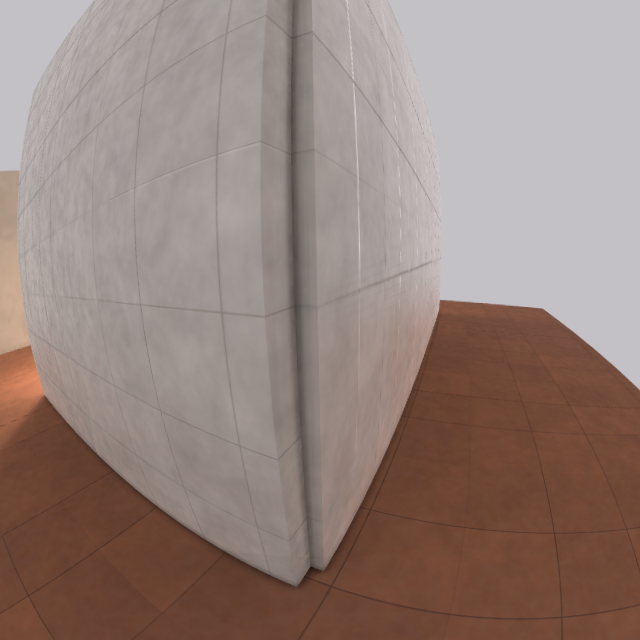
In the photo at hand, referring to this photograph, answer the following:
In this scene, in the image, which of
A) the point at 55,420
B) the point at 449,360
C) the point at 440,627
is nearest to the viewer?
the point at 440,627

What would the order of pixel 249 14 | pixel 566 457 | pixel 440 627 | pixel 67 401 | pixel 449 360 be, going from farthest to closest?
pixel 449 360, pixel 67 401, pixel 566 457, pixel 440 627, pixel 249 14

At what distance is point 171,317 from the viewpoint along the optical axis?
620mm

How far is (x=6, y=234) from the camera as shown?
2550 mm

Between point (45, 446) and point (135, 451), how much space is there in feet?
3.53

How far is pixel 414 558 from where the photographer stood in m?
0.80

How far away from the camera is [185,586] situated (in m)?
0.66

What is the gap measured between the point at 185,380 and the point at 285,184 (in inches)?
18.98

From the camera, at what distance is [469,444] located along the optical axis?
1.42 metres

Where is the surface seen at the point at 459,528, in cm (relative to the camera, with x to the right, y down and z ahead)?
(54.5, 81.5, 89.5)

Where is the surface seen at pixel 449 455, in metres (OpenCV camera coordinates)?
(0.671, 0.702, 1.358)

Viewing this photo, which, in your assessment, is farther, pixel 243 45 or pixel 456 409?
pixel 456 409

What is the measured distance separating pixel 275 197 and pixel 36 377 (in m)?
3.38

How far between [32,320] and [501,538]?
297.5cm

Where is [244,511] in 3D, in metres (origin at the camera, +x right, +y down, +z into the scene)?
(-0.205, 0.519, 0.687)

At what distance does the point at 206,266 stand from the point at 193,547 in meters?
1.03

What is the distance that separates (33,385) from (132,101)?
9.553ft

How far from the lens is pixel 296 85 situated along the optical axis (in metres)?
0.48

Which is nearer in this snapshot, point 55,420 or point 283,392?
point 283,392

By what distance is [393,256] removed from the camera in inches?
45.52

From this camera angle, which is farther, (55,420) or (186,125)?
(55,420)

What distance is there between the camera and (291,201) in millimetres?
542

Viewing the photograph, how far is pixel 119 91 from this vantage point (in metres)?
0.59
